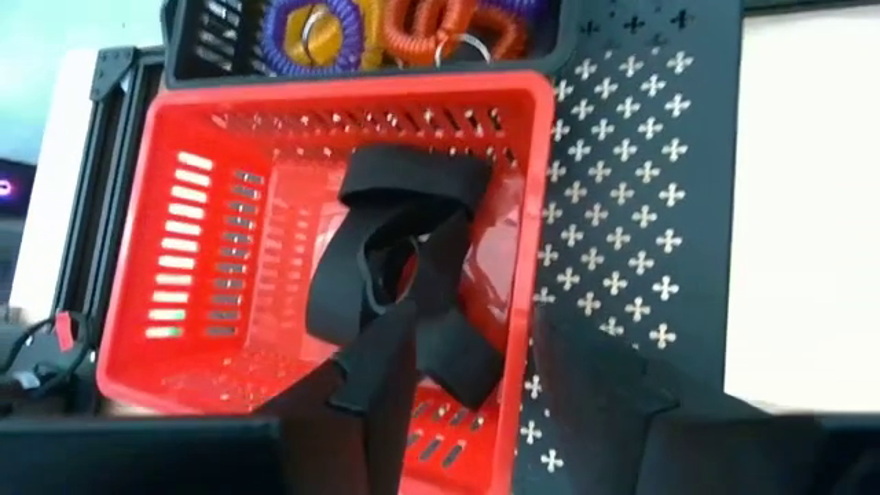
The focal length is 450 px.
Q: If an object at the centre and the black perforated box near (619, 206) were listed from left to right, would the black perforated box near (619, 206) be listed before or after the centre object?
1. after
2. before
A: 1
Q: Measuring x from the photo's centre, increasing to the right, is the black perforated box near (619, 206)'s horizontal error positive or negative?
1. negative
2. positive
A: 2
